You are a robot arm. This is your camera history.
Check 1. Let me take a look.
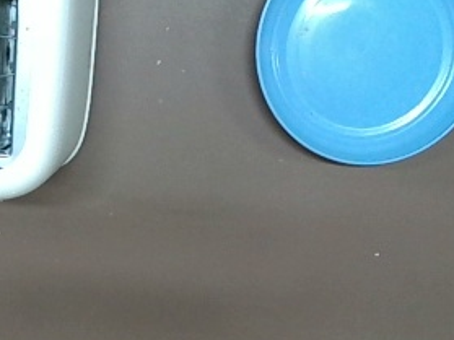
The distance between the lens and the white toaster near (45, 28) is 38.6 cm.
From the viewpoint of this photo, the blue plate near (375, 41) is 56.6 cm away.
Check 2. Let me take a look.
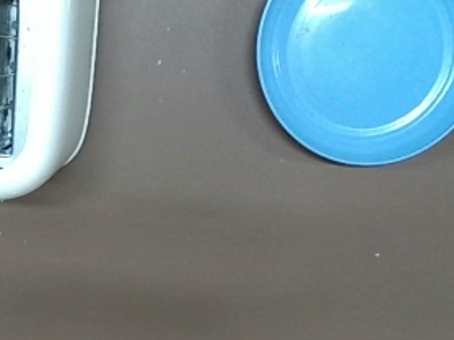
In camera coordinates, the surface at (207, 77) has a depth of 56.2 cm.
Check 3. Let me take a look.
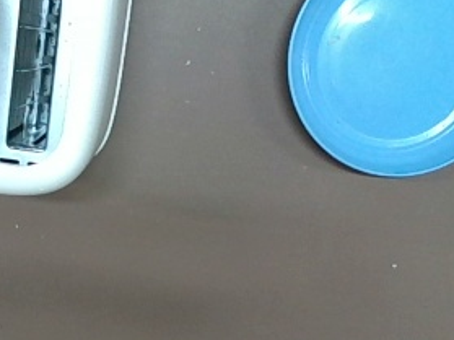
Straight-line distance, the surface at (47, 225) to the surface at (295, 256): 23.1 cm.
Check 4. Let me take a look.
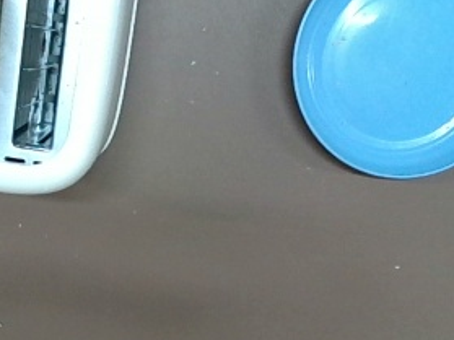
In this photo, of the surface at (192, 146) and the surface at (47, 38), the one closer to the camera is the surface at (47, 38).
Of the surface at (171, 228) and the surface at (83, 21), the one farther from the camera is the surface at (171, 228).
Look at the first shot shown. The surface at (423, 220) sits 60.8 cm from the camera.
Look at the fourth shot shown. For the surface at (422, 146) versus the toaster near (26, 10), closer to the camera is the toaster near (26, 10).
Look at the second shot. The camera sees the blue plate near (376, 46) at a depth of 56.7 cm.
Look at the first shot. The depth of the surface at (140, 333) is 59.6 cm.
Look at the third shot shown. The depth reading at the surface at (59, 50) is 38.4 cm.
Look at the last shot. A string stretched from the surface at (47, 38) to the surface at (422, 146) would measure 34.1 cm.
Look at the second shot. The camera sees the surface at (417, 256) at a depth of 61.4 cm.
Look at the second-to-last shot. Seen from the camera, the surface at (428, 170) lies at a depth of 57.4 cm.
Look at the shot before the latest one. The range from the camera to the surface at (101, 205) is 56.7 cm.
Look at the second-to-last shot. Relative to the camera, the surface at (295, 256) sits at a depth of 59.8 cm.
